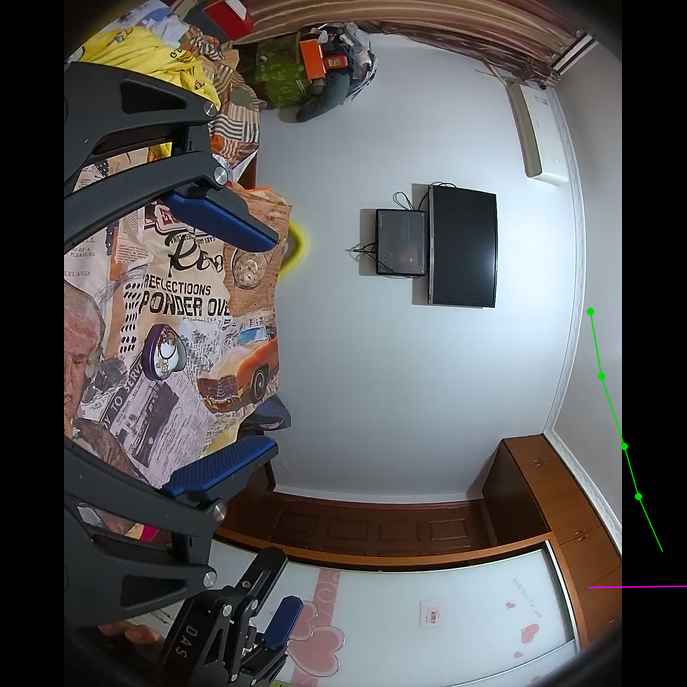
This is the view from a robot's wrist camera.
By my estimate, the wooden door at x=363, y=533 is 6 feet from the camera.
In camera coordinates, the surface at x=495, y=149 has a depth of 4 feet.
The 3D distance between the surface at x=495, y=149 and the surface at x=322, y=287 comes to 5 feet.
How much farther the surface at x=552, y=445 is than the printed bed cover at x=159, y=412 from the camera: 4 feet.
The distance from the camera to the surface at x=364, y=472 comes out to 7 feet.
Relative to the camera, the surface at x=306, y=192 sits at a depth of 5 feet.
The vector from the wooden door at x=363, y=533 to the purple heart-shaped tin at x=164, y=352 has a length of 7 feet.
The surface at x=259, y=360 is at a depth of 3 feet.
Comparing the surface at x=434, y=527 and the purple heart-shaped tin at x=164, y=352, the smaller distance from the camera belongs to the purple heart-shaped tin at x=164, y=352.
